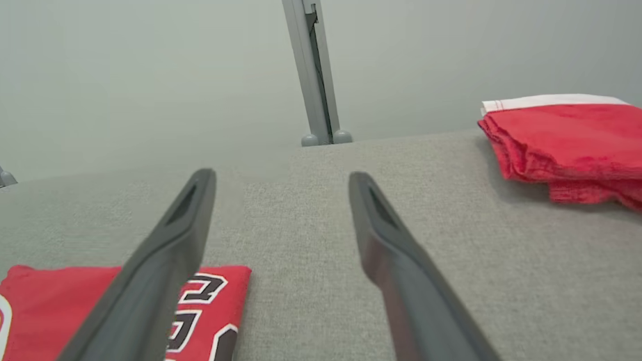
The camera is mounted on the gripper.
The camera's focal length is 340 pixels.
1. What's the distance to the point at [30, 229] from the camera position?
0.377 metres.
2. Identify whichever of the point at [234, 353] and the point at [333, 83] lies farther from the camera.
The point at [333, 83].
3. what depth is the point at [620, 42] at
0.592 metres.
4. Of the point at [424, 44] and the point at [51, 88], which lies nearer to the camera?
The point at [424, 44].
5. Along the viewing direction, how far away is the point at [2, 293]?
0.251 metres.
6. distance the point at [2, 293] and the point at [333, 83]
0.601 metres.
